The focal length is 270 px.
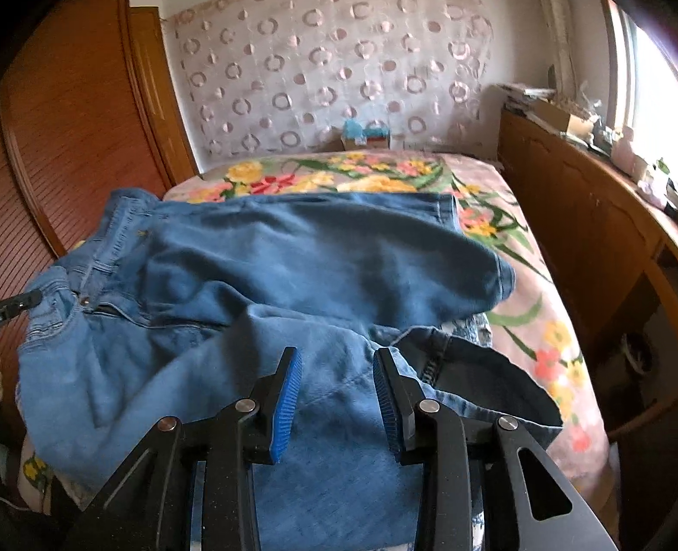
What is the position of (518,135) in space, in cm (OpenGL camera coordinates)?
(113.2, 90.3, -124.3)

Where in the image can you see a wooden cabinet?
(577, 211)

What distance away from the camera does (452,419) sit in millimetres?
65

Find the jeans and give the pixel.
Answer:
[296,263]

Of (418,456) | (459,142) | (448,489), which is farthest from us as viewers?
(459,142)

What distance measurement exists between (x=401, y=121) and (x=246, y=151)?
1.16m

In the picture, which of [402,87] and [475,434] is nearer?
[475,434]

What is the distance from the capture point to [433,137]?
1.61 m

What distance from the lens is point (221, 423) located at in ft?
0.21

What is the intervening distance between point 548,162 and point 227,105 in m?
2.10

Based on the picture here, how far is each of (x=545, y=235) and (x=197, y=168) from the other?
2544 mm

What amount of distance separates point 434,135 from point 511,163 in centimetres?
56.6

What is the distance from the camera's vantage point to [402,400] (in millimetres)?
76

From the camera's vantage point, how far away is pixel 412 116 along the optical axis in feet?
5.04

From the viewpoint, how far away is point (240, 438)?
58mm

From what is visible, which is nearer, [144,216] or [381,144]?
[144,216]

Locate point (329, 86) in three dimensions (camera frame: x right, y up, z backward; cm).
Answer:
(-6.1, 125.5, -146.1)

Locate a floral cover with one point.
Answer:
[382, 176]

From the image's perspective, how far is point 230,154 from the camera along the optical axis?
6.102 ft

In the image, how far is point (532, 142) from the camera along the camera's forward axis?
1122mm
